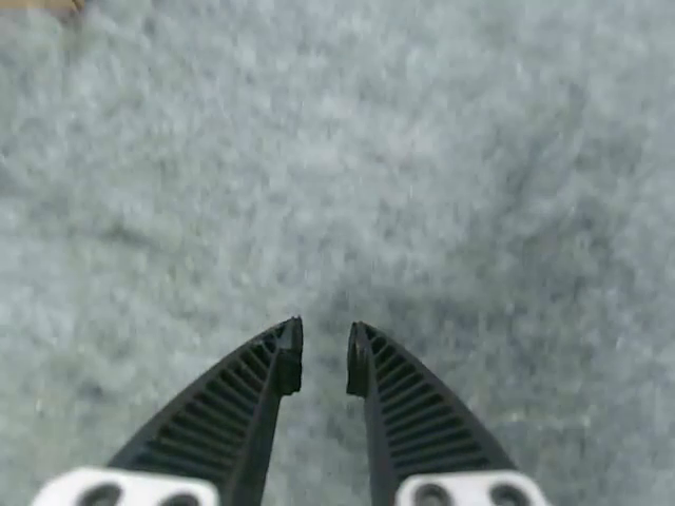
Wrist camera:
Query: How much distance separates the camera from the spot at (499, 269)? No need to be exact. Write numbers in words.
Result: fifteen centimetres
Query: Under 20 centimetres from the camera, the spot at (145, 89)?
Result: yes
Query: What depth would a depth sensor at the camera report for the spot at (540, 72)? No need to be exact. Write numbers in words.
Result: seventeen centimetres
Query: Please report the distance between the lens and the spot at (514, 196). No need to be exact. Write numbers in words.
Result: sixteen centimetres
